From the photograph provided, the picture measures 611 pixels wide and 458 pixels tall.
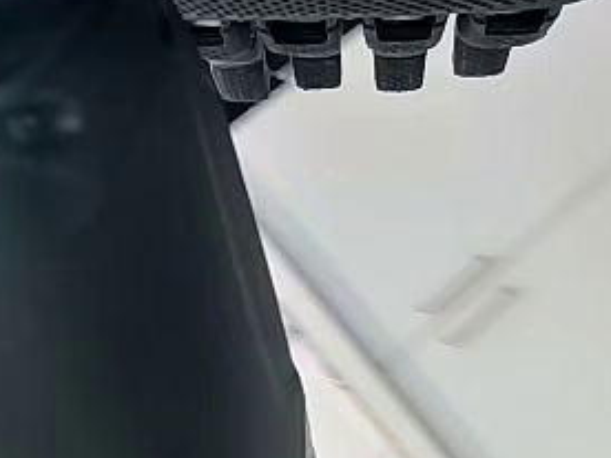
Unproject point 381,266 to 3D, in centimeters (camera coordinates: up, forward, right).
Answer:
(-5.3, 97.1, 11.2)

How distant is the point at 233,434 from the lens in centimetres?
6.6

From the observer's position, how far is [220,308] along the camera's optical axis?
64mm

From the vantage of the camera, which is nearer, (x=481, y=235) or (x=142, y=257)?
(x=142, y=257)

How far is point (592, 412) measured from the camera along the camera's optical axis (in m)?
0.997

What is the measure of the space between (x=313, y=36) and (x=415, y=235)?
0.877 meters

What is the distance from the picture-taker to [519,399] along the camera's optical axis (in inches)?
38.73

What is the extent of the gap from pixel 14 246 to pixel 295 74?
97mm

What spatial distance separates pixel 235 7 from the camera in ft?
0.298

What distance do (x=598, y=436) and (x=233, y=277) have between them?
107.9cm

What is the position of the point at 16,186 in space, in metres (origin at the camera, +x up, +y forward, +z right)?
(0.003, 0.049, -0.020)

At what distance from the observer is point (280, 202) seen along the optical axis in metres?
0.959

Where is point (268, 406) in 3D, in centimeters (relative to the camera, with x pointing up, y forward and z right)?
(-1.8, 7.1, -0.4)

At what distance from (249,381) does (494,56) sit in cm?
9.5

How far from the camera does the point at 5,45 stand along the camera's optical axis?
0.052m

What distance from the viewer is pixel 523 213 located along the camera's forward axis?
39.51 inches

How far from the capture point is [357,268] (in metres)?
0.967

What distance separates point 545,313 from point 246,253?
1.007 meters

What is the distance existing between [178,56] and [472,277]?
0.966m
